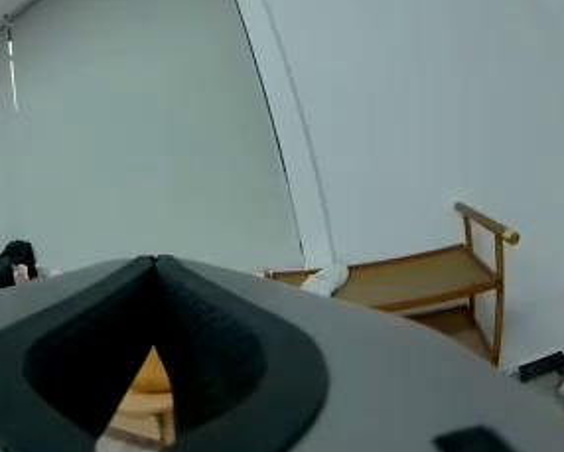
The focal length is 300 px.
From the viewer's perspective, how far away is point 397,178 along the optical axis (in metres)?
1.03

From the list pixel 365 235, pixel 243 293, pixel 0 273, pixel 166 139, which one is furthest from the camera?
pixel 0 273

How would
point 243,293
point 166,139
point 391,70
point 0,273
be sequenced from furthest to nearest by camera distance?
1. point 0,273
2. point 166,139
3. point 391,70
4. point 243,293

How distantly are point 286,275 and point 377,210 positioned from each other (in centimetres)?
37.2

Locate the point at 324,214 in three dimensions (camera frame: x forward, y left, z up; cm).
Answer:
(109.5, -14.4, 3.8)

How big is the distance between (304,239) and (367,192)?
0.26 metres

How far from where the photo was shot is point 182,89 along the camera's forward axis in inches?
47.83

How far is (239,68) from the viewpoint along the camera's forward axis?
1161mm

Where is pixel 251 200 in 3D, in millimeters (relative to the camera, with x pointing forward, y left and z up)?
(1307, 125, 105)

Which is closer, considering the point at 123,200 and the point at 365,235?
the point at 365,235

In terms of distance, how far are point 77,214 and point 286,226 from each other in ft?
3.88

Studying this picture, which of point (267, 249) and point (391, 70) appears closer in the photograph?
point (391, 70)

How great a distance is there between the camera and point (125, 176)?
54.04 inches

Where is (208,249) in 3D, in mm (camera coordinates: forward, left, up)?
(1397, 326, -117)

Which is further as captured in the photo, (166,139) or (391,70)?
(166,139)

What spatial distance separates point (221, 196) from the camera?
51.99 inches

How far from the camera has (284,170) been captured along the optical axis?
1.13m

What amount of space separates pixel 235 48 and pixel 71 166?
116.5cm

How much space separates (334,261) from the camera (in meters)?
1.13

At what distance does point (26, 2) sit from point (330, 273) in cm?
251.1

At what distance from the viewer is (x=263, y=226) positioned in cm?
133.1

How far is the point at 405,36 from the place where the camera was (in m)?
0.90

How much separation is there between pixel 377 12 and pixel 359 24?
0.248ft
